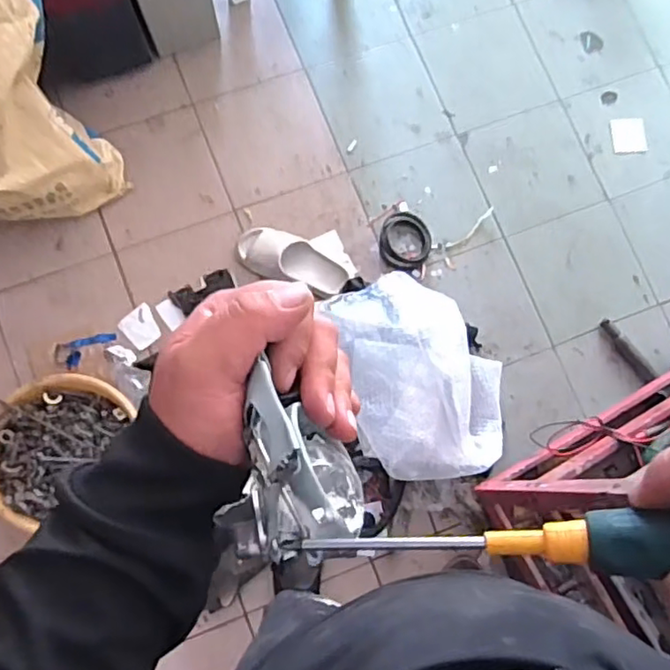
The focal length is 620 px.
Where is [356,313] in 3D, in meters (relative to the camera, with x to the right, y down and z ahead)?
(0.049, -0.042, 1.324)

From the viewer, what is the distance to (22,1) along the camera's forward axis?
1232mm

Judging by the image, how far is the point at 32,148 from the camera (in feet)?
4.418

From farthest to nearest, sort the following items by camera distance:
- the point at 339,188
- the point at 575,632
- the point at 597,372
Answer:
1. the point at 339,188
2. the point at 597,372
3. the point at 575,632

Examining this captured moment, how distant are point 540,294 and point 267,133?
0.788 m

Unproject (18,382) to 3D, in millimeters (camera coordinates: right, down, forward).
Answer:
(-712, 114, 1452)

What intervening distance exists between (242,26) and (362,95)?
1.159 feet

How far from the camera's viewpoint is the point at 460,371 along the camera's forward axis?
131.3cm

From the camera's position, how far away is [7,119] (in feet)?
4.276

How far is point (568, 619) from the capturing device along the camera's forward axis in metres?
0.339

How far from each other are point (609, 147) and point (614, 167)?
5.5 centimetres

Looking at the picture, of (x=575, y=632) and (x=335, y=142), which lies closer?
(x=575, y=632)

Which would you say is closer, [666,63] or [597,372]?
[597,372]

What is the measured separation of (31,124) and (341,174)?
674 mm

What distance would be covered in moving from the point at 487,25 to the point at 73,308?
1.282 m

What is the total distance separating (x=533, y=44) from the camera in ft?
5.551

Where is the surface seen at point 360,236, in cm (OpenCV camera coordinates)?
(6.8, -23.9, 154.9)

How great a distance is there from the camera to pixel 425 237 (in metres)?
1.538

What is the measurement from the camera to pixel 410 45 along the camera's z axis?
166.8 centimetres

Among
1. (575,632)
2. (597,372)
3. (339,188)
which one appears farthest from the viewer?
(339,188)

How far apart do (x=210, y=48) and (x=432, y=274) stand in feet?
2.621

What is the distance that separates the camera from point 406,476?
4.340 feet

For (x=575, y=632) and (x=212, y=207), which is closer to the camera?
(x=575, y=632)
